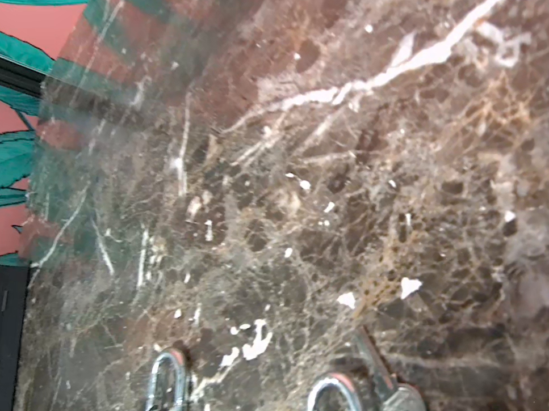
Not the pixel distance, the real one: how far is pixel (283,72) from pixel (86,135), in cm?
Straight line: 33.9 centimetres.
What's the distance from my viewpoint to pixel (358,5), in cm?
16.8 centimetres, roughly.
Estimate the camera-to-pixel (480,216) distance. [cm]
About 10.3 centimetres from the camera.
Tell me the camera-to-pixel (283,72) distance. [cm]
It's about 20.5 centimetres away.
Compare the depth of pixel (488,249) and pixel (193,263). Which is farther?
Probably pixel (193,263).
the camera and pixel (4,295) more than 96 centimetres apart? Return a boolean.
False
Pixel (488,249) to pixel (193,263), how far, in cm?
About 17.6 centimetres, straight-line.
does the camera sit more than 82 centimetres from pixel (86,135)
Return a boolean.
False
